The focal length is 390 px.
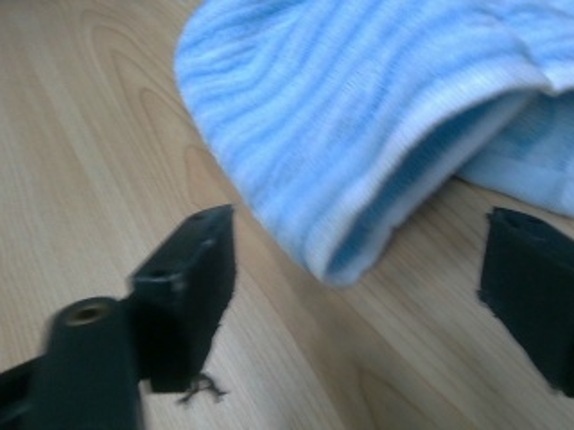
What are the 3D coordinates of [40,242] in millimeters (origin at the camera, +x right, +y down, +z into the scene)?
(-110, 13, 184)

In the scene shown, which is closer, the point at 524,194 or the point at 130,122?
the point at 524,194

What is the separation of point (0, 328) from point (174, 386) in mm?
132

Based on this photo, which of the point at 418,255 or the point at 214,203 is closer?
the point at 418,255

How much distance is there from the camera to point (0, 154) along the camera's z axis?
22.4 centimetres

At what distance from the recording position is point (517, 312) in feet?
0.257

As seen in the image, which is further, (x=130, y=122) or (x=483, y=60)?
(x=130, y=122)

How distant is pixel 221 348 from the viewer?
137 millimetres

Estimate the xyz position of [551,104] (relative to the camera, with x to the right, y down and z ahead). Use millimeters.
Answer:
(94, -39, 130)

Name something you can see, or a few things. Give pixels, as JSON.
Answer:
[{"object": "crumpled blue-and-white striped cloth", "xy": [372, 115]}]

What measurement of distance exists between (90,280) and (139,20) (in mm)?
185

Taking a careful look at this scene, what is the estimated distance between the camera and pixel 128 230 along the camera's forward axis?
0.175 meters

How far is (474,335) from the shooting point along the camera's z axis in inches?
4.63

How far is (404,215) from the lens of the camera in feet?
0.434

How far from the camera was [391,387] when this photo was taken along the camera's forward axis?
0.117m

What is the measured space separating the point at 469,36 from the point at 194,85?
123 millimetres

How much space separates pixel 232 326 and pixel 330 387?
0.133ft

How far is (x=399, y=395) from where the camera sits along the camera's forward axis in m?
0.115
